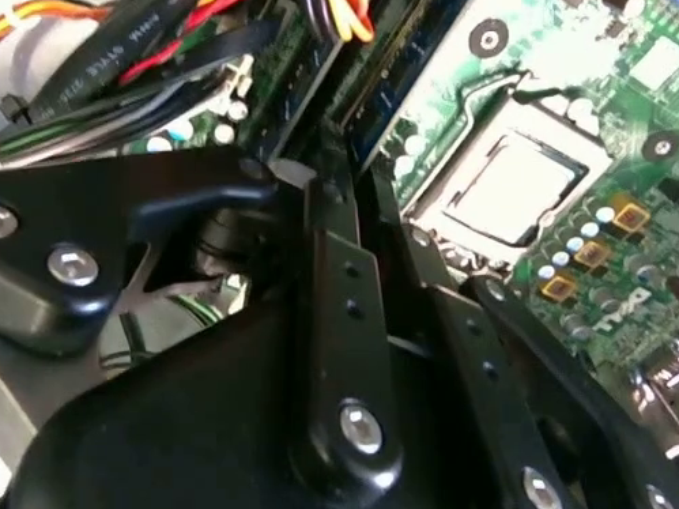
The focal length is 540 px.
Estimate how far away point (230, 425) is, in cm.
6.4
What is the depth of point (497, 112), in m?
0.17
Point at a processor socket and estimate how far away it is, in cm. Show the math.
Pixel: (528, 163)
Edges: (455, 244), (567, 120)
Span in pixels = sqrt((567 - 455)^2 + (244 - 120)^2) = 167 px
Physical span ≈ 5.5 cm
Depth = focal length * physical span / span in pixels = 540 * 5.5 / 167 = 17.8 cm
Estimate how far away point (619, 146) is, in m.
0.18
